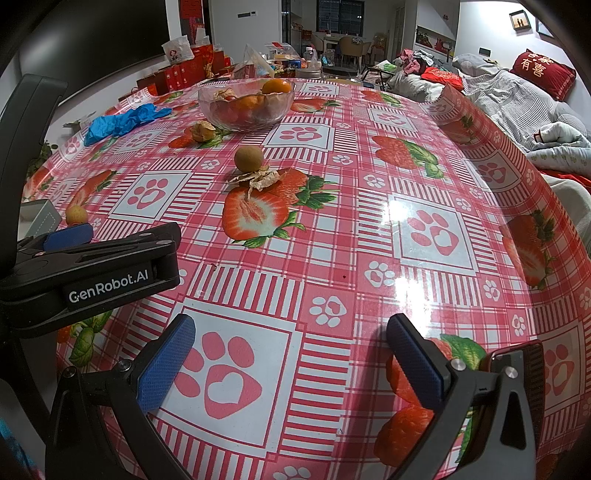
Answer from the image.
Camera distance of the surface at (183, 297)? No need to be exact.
5 inches
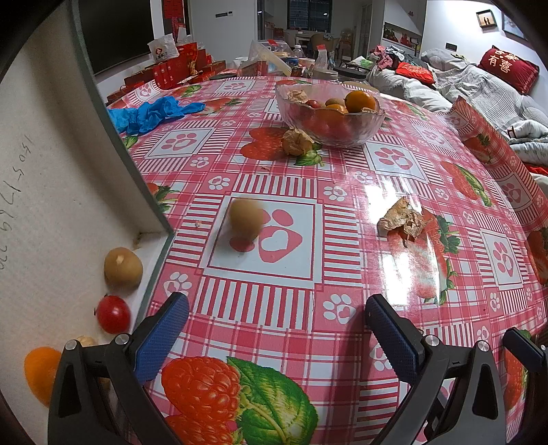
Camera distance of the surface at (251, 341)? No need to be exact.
4 inches
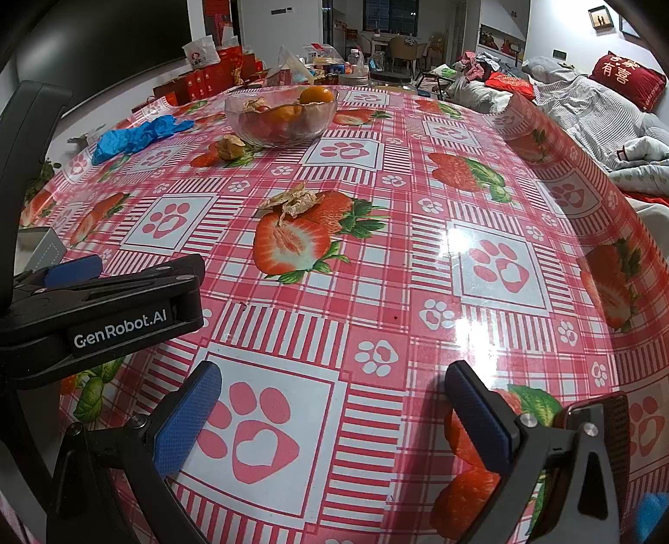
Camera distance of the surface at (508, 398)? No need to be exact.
4 inches
